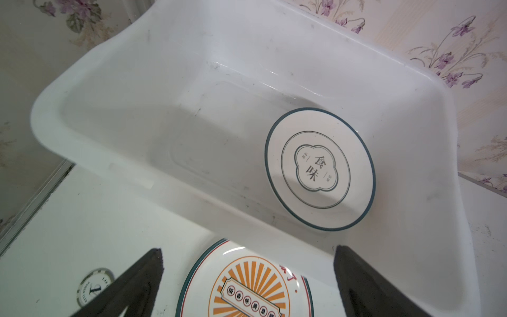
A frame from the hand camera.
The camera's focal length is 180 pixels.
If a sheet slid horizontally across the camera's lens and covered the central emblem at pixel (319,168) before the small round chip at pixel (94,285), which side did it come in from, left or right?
right

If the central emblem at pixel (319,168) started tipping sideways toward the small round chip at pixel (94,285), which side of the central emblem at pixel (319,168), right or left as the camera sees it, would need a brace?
left

